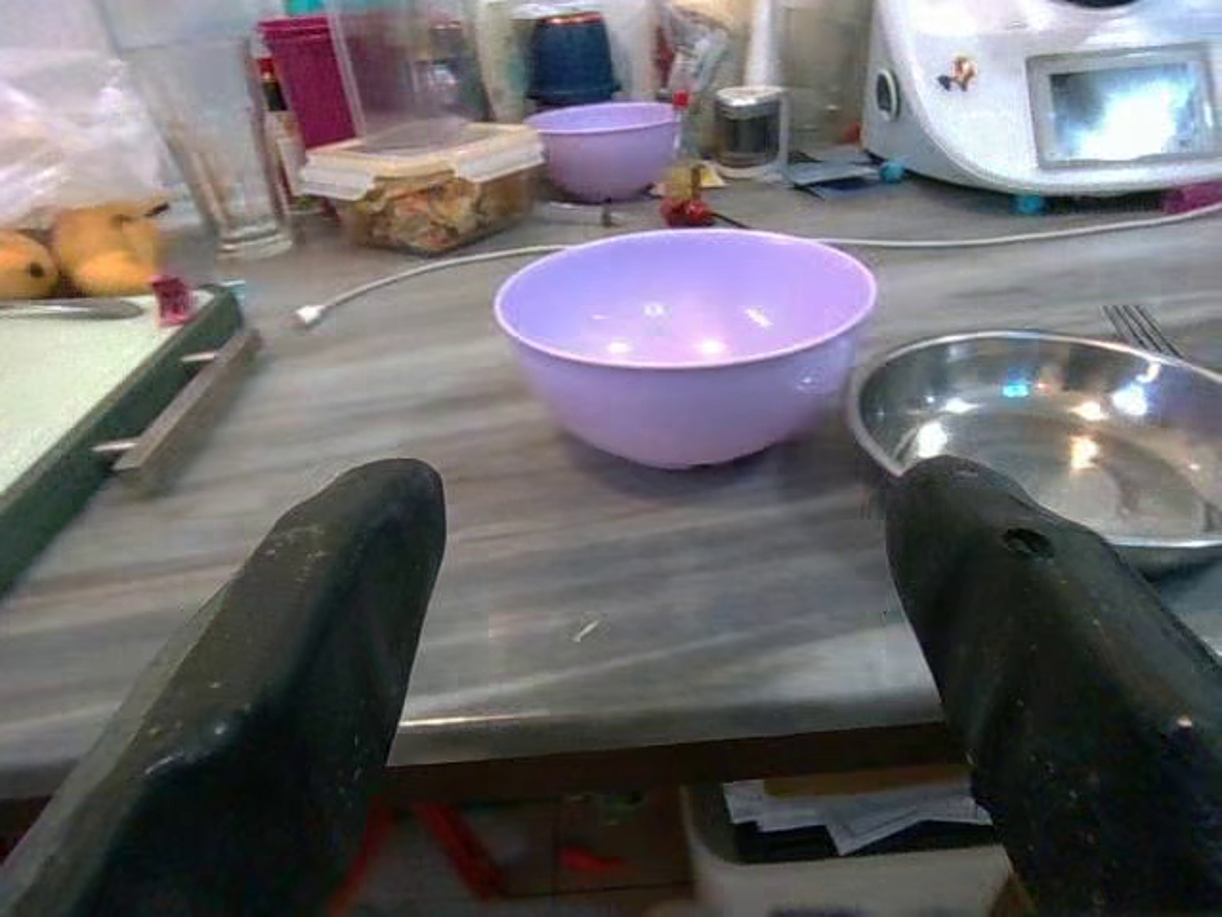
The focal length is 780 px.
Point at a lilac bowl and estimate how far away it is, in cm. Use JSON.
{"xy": [682, 333], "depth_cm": 34.6}
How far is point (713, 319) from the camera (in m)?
0.345
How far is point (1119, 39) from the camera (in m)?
0.538
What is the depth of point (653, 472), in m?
0.302
